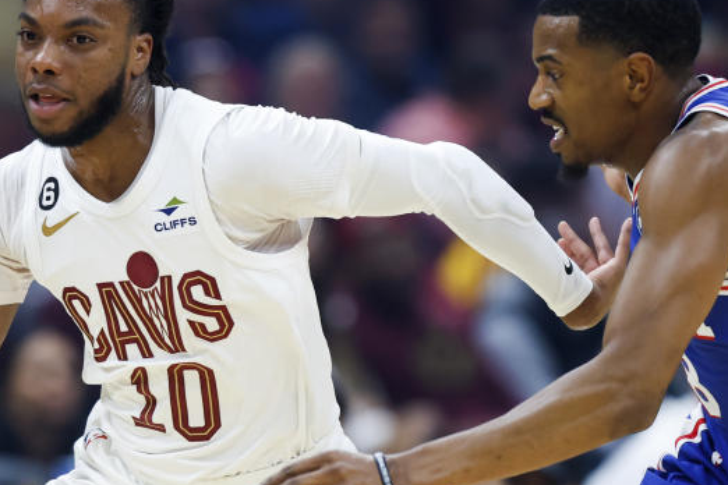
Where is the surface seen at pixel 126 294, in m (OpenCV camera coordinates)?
(-0.54, 0.12, 8.04)

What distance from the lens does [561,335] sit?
16065 mm

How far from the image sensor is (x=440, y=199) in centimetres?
793

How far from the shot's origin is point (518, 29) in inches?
879

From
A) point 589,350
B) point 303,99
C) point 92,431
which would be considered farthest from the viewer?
point 303,99

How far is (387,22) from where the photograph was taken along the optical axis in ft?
69.1

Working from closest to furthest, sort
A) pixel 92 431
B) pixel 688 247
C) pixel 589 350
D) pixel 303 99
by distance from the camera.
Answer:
pixel 688 247 → pixel 92 431 → pixel 589 350 → pixel 303 99

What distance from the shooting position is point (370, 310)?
56.1 ft

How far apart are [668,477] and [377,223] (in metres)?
9.59

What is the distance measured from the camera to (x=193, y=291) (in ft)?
26.1

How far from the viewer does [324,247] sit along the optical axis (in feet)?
55.6

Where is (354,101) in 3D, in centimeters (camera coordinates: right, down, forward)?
(-5, -82, 2057)

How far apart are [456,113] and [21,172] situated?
1180 cm

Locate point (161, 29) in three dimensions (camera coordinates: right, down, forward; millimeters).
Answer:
(-488, -512, 8576)

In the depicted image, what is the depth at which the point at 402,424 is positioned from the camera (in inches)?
613

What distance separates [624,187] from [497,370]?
314 inches

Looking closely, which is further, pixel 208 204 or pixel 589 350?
pixel 589 350

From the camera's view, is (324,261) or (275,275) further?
(324,261)

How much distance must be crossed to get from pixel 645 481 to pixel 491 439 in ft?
5.18

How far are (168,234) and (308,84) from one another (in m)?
11.2

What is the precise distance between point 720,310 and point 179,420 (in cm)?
128

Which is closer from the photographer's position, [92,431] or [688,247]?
[688,247]

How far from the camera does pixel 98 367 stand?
8316 millimetres
